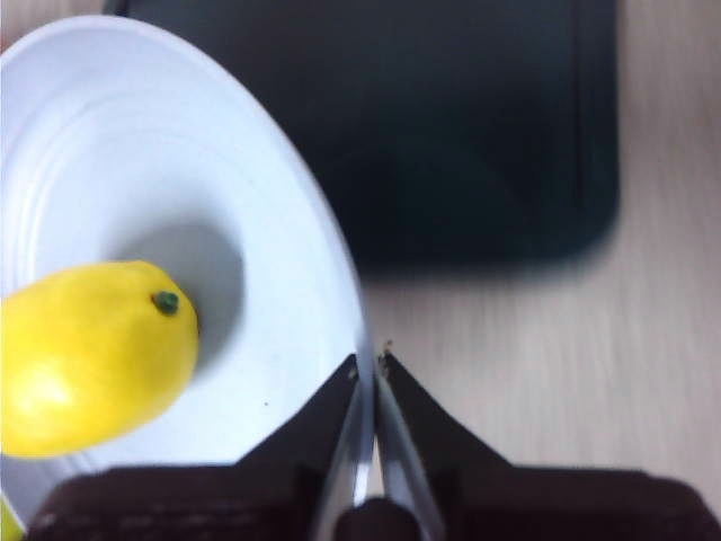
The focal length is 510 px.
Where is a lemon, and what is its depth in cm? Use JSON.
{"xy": [101, 337], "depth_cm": 15.4}
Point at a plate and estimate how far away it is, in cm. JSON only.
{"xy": [141, 154], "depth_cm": 17.5}
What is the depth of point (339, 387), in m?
0.11
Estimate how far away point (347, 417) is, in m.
0.10
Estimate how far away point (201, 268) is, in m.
0.18
